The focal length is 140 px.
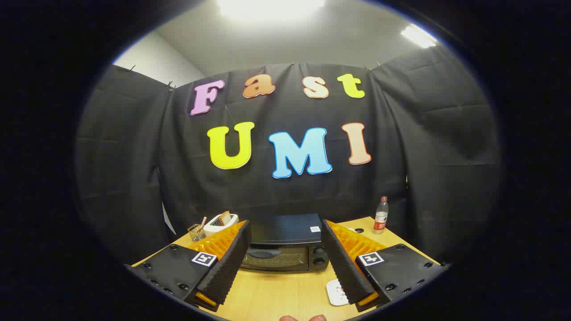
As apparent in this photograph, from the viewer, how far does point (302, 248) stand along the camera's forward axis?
0.338m

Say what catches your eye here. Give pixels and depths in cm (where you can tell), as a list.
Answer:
- glass door (284,249)
- pale wooden tabletop (276,294)
- small wire basket (196,232)
- red label (379,226): 52.1 cm

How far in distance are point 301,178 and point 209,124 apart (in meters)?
0.702

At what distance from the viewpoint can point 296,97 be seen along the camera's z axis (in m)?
0.850

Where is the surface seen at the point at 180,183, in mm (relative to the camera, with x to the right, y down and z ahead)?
(-732, 159, 750)

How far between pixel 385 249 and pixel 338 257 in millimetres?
34

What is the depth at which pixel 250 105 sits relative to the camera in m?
0.825

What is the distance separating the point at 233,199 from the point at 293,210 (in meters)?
0.365

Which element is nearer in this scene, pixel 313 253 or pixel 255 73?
pixel 313 253

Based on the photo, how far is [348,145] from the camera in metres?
0.839

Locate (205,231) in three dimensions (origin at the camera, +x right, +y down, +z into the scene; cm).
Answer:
(-34.7, 32.5, 44.8)

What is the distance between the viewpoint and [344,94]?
2.866 ft

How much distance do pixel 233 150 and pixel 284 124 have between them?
0.352 meters

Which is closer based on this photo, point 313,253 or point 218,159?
point 313,253

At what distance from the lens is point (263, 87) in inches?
33.25

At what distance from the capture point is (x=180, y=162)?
2.495ft

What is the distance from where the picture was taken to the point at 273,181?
2.624 feet

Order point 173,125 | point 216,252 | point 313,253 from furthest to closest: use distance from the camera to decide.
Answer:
1. point 173,125
2. point 313,253
3. point 216,252
